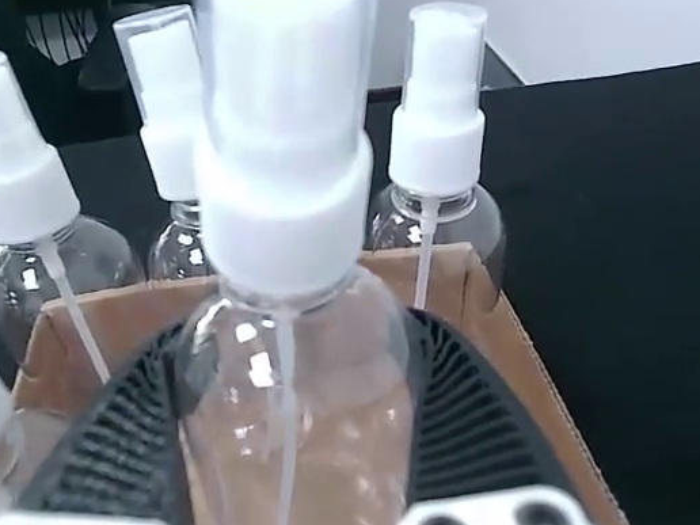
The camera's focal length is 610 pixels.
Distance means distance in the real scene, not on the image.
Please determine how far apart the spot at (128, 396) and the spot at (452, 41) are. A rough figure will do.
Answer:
approximately 11 cm
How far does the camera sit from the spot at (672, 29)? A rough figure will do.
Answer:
approximately 72 cm
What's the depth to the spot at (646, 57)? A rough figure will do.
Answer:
approximately 77 cm
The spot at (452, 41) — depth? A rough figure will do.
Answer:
approximately 15 cm
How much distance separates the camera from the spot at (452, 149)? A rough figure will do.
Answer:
approximately 16 cm
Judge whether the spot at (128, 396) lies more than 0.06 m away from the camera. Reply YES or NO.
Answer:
YES
